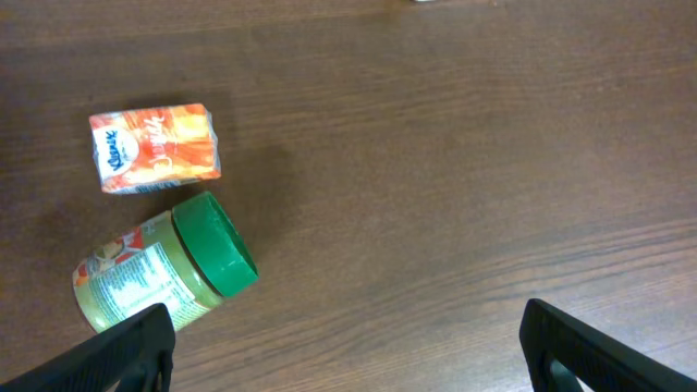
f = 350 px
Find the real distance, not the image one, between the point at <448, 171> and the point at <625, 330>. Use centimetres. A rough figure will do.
21 cm
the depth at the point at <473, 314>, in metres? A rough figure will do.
0.28 m
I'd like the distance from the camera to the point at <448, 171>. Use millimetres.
299 mm
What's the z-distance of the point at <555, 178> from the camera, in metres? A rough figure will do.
0.32 m
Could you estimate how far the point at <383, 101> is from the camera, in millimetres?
300 mm
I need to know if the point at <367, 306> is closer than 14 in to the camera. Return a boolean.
true
